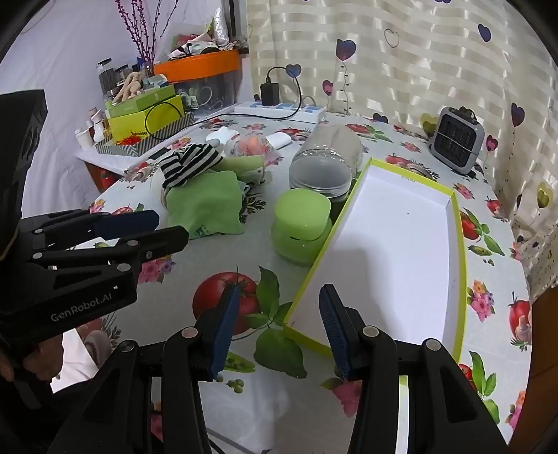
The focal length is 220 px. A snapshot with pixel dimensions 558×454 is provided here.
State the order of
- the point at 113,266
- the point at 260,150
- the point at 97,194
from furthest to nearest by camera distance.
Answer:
the point at 97,194 > the point at 260,150 > the point at 113,266

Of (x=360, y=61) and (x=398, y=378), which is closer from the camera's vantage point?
(x=398, y=378)

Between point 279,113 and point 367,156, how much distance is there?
27.8 cm

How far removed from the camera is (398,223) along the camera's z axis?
0.25 meters

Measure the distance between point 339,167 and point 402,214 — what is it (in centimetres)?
11.1

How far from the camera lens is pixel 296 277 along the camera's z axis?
0.21m

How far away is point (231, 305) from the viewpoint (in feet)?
0.32

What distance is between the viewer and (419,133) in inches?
19.30

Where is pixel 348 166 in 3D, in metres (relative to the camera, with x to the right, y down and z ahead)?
(0.086, -0.075, 0.254)

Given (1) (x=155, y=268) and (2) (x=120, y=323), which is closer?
(2) (x=120, y=323)

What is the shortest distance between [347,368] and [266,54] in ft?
2.48

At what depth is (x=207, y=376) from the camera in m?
0.06

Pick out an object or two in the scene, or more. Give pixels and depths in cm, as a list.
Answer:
- white tray [396,252]: 21.9 cm

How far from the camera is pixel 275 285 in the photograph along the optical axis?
0.666 ft

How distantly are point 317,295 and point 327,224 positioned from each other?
2.56 inches

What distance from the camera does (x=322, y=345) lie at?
0.14 metres

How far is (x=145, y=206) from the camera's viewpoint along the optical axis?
0.30 metres

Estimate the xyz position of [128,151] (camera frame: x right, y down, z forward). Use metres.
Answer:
(-0.395, -0.203, 0.451)
